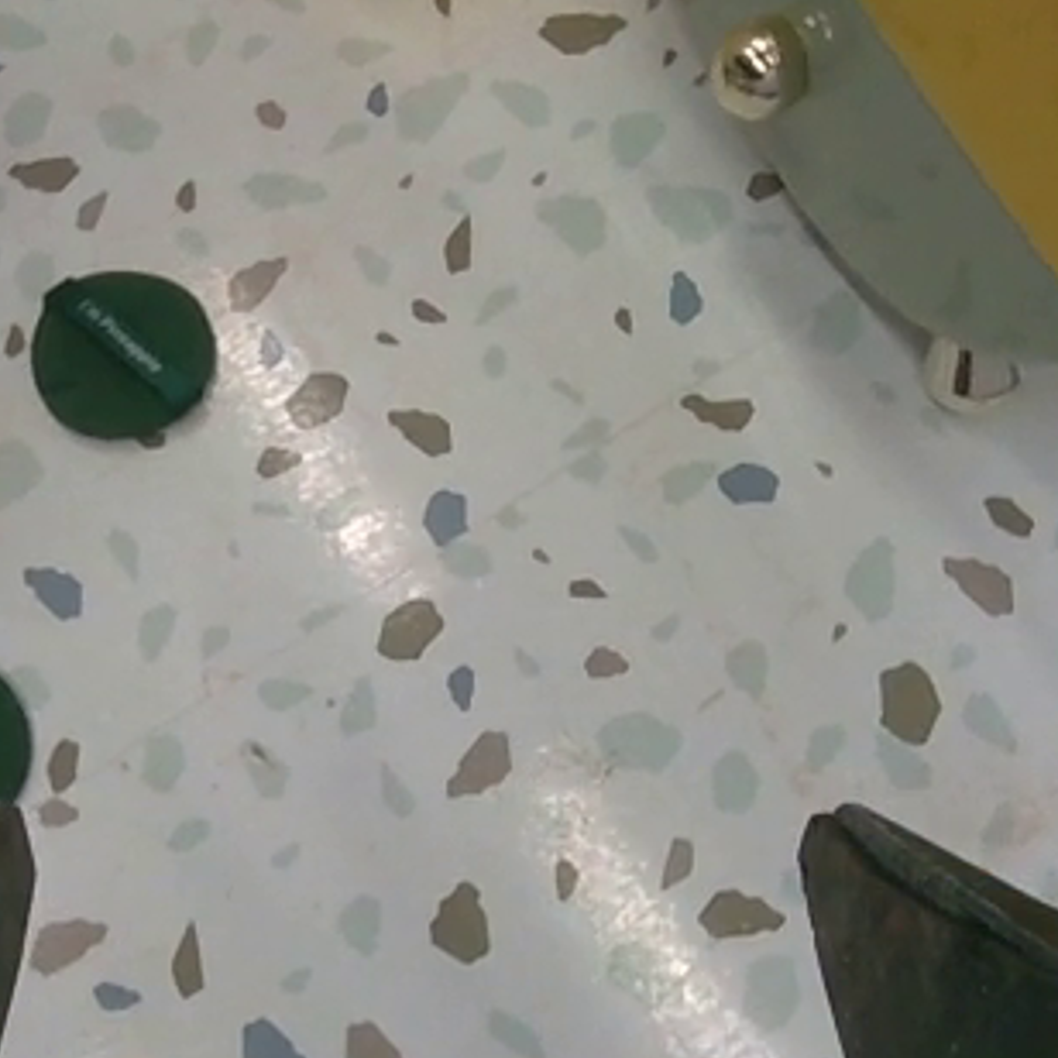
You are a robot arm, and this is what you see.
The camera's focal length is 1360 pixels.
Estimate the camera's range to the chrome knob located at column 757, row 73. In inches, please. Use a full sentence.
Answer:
Relative to the camera, the chrome knob located at column 757, row 73 sits at a depth of 12.6 inches.
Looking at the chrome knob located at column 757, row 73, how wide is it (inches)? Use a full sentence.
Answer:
The real width of the chrome knob located at column 757, row 73 is roughly 0.9 inches.
